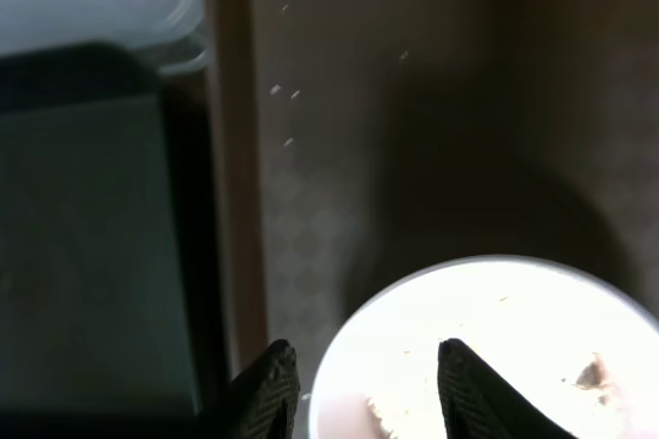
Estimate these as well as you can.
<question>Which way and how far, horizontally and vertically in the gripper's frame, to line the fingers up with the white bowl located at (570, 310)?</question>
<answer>right: 8.0 centimetres / down: 2.4 centimetres</answer>
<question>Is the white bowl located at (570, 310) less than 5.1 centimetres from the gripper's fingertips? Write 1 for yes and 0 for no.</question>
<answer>0</answer>
